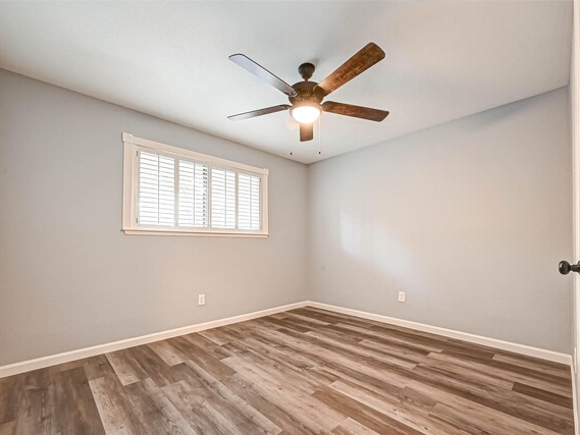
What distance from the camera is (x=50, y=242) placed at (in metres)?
2.58

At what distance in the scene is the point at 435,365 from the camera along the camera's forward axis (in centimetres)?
265

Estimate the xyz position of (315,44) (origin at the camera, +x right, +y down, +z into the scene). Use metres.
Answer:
(0.18, -1.27, 2.19)

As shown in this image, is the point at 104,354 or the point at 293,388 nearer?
the point at 293,388

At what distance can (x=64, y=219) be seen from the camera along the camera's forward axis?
2670 mm

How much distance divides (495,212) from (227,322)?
3.37m

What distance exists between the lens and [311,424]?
1790 millimetres

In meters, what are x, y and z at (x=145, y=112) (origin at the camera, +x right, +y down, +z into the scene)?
(-1.60, -1.16, 3.23)

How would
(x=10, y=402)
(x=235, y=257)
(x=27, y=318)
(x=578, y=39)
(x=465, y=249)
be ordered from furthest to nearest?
(x=235, y=257), (x=465, y=249), (x=27, y=318), (x=10, y=402), (x=578, y=39)

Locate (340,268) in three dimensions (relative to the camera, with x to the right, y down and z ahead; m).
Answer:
(0.78, 0.78, 4.60)

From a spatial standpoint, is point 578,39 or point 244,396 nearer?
point 578,39

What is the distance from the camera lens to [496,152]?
10.5 feet

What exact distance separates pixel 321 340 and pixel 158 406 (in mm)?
1808

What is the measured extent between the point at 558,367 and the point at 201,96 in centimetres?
406

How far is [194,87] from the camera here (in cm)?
273

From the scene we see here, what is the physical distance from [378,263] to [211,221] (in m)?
2.33

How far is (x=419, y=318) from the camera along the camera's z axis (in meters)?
3.69

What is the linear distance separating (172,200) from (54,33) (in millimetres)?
1782

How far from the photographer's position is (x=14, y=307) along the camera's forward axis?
2386 mm

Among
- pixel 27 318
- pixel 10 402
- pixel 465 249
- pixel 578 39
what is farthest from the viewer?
pixel 465 249

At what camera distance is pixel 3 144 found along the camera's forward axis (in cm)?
239

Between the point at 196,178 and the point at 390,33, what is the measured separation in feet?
8.41

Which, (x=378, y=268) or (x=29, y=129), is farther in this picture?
(x=378, y=268)
